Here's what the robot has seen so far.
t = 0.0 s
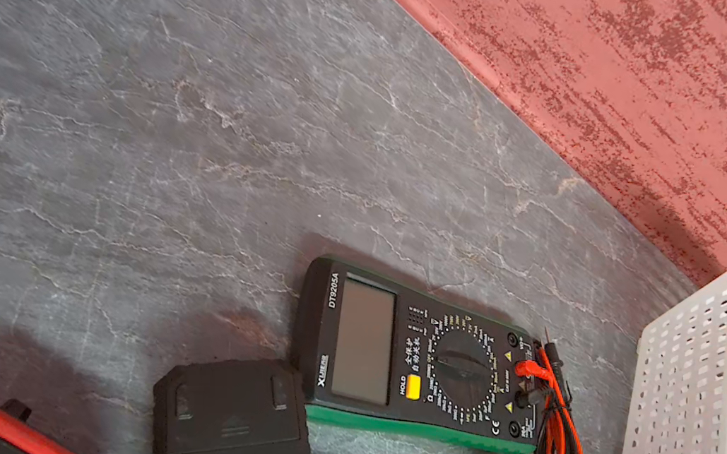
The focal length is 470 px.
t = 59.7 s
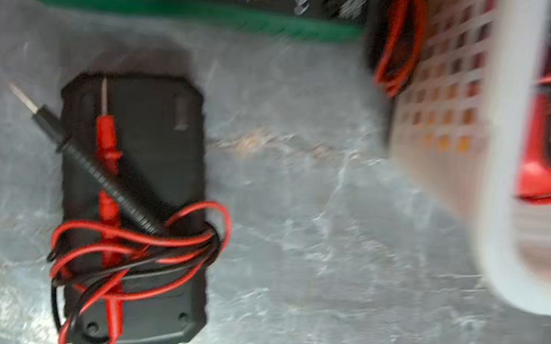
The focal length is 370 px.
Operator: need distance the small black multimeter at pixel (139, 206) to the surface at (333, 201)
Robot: 12.6 centimeters
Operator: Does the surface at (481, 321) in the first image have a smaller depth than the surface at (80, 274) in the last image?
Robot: nope
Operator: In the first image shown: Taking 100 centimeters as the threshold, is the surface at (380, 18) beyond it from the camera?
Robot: nope
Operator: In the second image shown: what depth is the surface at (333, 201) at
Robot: 24.0 centimeters
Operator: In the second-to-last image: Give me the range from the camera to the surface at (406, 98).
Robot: 39.4 centimeters
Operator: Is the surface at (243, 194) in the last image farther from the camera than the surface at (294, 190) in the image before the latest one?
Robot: nope
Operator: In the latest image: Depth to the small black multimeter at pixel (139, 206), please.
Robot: 15.3 centimeters
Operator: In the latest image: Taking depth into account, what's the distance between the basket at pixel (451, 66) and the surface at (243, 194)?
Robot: 11.6 centimeters
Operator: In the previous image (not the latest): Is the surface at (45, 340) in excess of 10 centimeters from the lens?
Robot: yep
